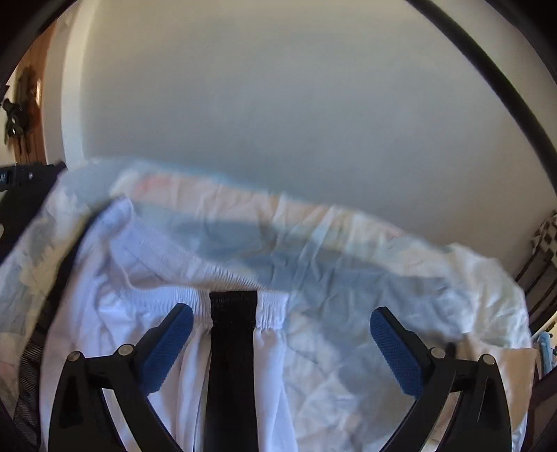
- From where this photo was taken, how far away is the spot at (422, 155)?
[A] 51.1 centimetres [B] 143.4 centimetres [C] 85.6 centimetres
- [A]
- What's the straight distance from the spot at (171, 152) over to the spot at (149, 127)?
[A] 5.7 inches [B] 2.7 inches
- [A]
